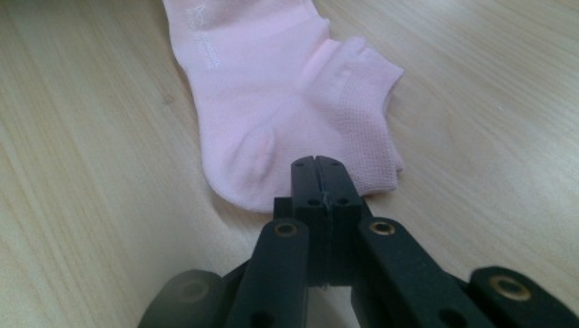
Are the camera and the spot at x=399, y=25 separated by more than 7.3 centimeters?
Yes
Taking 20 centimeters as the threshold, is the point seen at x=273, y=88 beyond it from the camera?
No
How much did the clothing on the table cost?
The photo can't show its price.
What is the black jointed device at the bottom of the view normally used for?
It's a gripper, used for grasping and picking up objects.
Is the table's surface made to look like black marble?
No, it's light wood grain.
